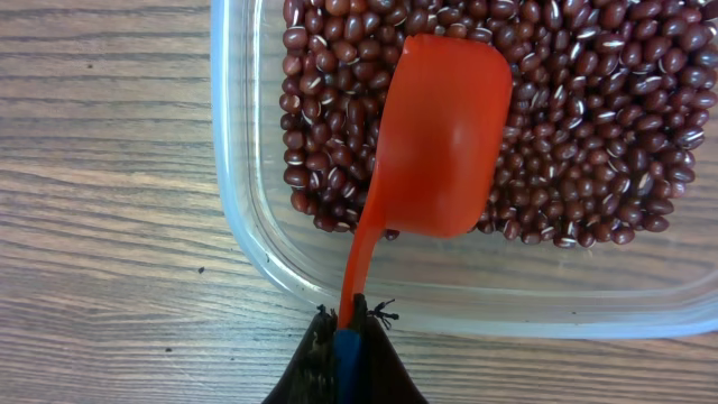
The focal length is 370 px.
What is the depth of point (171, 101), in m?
0.16
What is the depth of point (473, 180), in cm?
10.4
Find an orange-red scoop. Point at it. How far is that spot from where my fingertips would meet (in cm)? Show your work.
Where the fingertips would meet: pixel (355, 334), depth ~ 9.5 cm
Orange-red scoop: pixel (450, 90), depth ~ 9.9 cm
Ahead = object depth - fingertip depth = 9.9 - 9.5 = 0.4 cm
Right of the fingertips ~ 2.6 cm
Down from the fingertips ~ -6.5 cm
Straight-line distance = sqrt(ahead**2 + right**2 + down**2) = sqrt(0.4**2 + 2.6**2 + (-6.5)**2) = 7.0 cm
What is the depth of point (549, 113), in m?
0.12
